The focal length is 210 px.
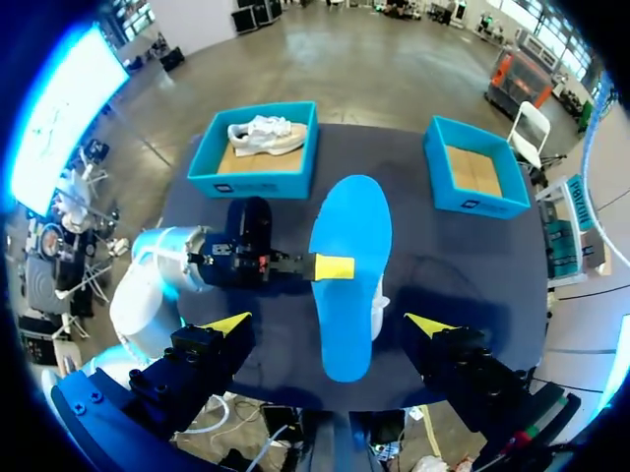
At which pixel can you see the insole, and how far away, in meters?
[351, 226], 0.226 meters

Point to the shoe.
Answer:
(380, 304)

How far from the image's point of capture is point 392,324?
1.730 feet

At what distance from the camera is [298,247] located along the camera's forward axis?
0.587m

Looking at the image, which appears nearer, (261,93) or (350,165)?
(350,165)

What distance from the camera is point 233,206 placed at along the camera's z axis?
0.222 m

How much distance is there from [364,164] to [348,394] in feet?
2.366

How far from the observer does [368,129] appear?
0.692 meters

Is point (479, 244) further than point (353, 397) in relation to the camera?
Yes

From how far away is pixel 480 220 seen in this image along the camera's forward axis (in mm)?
594

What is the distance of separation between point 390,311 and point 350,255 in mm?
394

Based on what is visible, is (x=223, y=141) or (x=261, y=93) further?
(x=261, y=93)

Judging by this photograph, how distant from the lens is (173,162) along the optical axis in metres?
1.667

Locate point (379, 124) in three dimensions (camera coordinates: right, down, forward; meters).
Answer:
(0.469, -1.090, 1.662)

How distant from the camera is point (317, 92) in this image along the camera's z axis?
1802 mm

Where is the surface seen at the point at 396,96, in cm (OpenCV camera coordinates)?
(73.9, -159.4, 178.2)

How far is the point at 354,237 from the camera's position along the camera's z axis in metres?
0.222

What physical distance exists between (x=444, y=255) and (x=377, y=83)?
90.57 inches

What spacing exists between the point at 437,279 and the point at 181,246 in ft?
2.046
